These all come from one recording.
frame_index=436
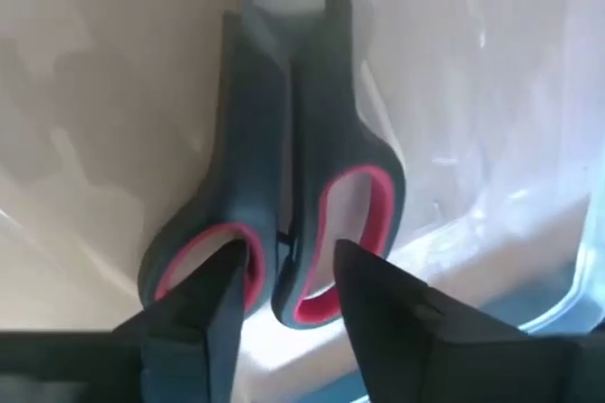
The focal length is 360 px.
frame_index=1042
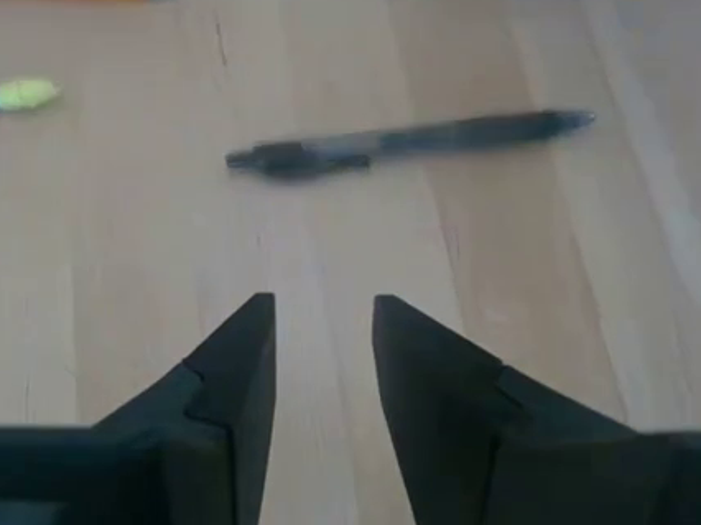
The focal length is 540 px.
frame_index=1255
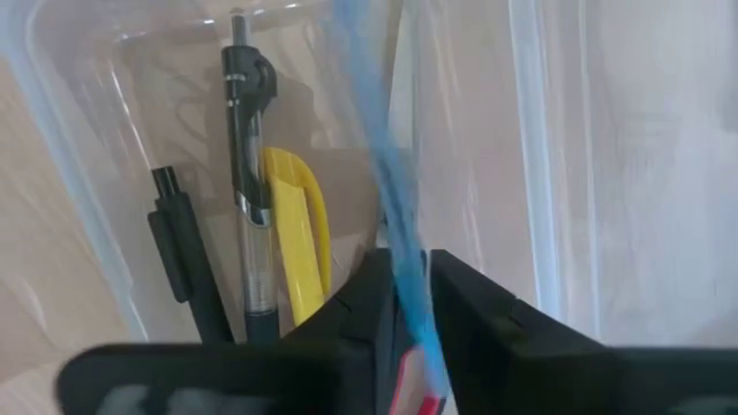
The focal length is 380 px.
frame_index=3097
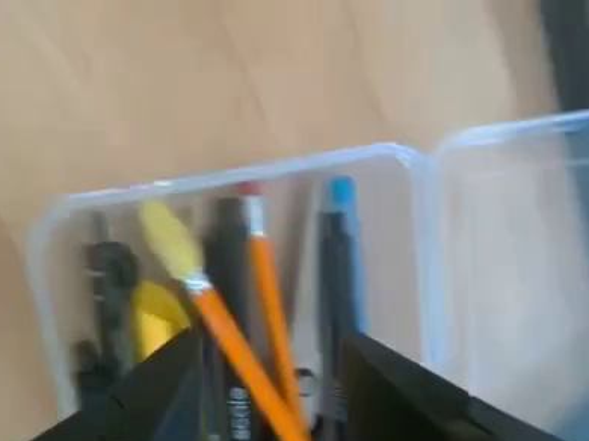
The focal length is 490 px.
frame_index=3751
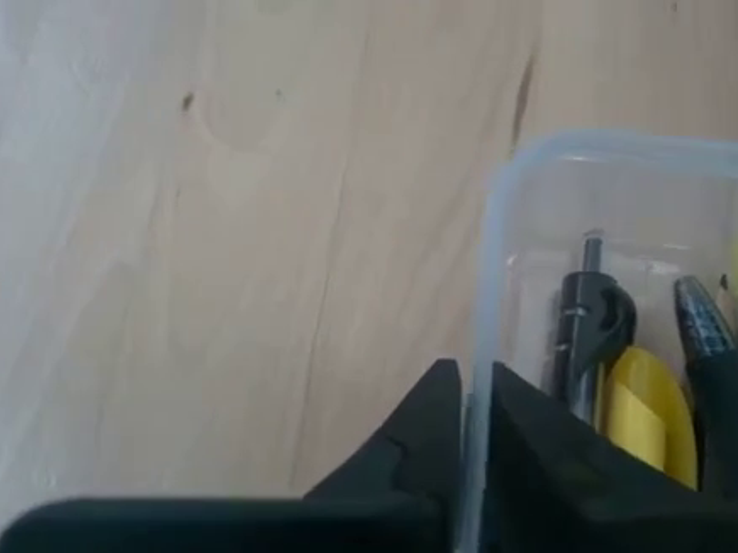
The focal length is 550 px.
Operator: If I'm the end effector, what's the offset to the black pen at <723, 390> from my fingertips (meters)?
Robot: right: 0.045 metres, up: 0.006 metres, back: 0.008 metres
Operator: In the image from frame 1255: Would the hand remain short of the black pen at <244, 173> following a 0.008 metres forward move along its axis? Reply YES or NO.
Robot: YES
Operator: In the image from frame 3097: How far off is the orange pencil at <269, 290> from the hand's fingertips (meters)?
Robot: 0.052 metres
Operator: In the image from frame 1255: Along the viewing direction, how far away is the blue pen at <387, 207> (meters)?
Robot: 0.142 metres
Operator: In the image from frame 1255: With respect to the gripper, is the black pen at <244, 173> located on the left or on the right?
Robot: left
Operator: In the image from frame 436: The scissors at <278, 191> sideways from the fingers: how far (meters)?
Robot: left: 0.003 metres
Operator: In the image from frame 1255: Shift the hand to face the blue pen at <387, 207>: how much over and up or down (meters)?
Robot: left: 0.003 metres, up: 0.006 metres
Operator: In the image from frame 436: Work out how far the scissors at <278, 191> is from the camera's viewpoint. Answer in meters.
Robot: 0.100 metres
